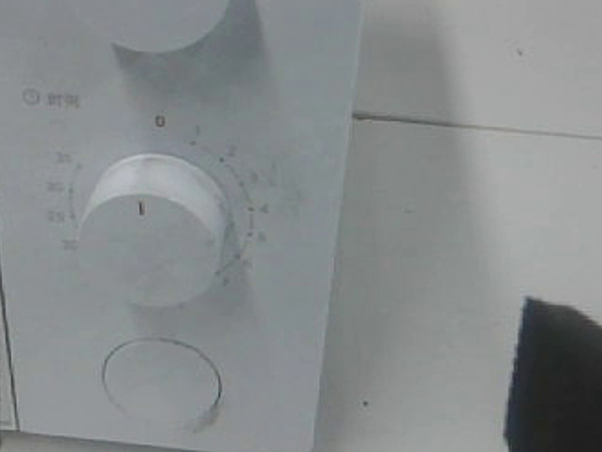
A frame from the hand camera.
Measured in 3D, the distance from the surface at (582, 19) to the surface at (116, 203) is 512 mm.
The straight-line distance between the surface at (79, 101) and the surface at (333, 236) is 75 mm.
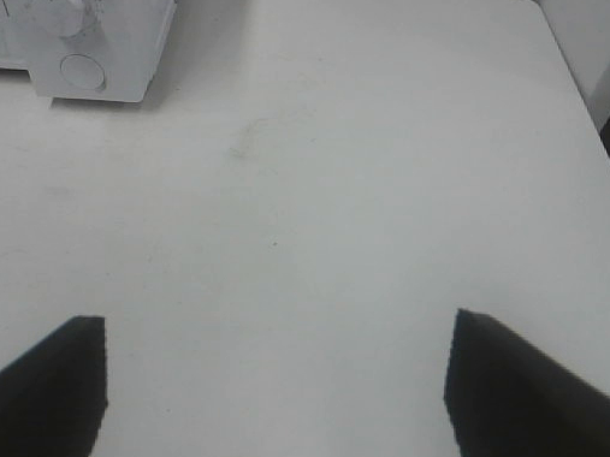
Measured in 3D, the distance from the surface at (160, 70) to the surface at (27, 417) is 525 mm.
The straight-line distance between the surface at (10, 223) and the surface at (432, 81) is 398 mm.
